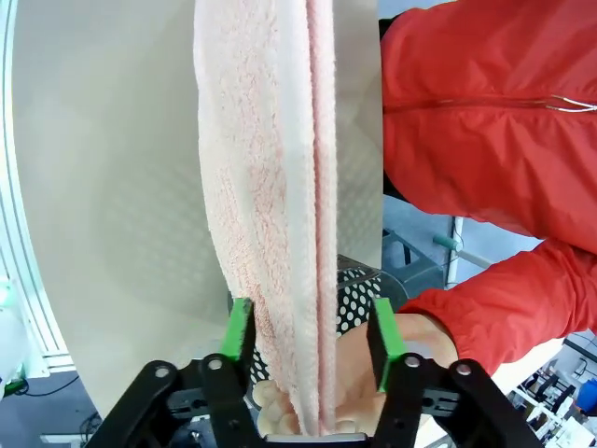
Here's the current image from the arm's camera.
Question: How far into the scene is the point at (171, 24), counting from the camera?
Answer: ~395mm

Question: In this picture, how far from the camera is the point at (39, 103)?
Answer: ~353mm

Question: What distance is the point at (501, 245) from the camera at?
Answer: ~2211mm

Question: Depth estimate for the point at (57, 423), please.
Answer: ~1392mm

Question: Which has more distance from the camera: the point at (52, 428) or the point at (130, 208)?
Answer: The point at (52, 428)

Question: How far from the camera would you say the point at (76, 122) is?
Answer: ~385mm

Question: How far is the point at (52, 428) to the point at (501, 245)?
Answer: ~3309mm

